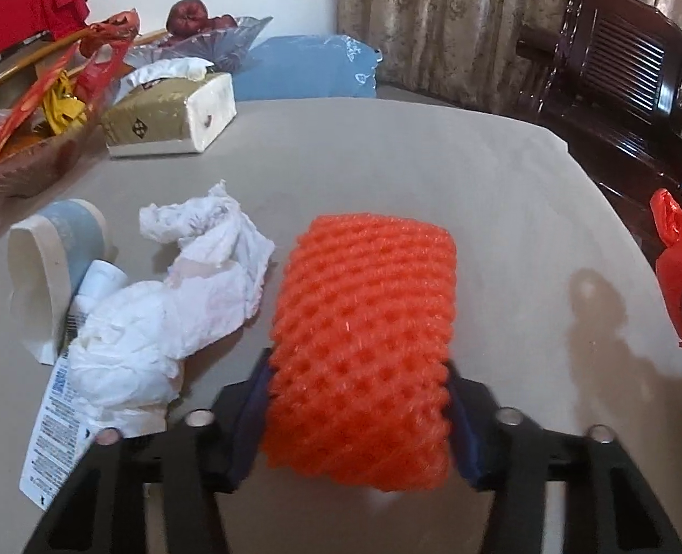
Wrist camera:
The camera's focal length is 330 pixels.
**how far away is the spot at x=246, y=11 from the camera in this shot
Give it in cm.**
approx. 137.5 cm

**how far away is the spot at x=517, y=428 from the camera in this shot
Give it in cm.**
approx. 6.8 cm

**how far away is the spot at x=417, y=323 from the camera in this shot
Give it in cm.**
approx. 10.6 cm

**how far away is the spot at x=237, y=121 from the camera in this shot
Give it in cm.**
approx. 30.1 cm

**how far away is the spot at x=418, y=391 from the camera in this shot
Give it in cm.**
approx. 8.9 cm

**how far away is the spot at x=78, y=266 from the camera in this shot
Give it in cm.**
approx. 12.6 cm

